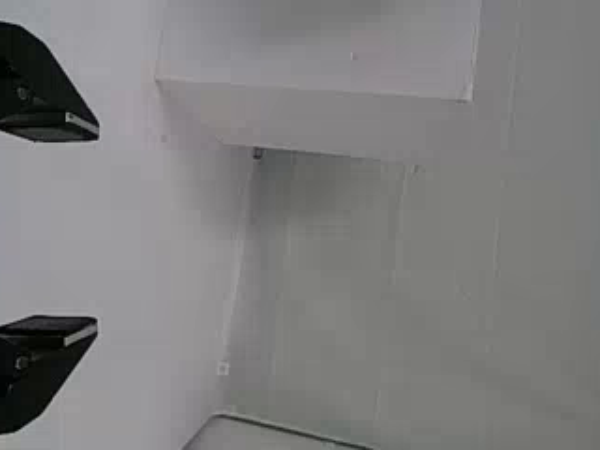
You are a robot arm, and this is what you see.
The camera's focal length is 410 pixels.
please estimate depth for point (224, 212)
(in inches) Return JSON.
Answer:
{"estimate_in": 35}
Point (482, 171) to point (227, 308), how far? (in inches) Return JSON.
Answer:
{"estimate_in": 28}
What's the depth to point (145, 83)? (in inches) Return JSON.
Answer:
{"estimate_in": 20}
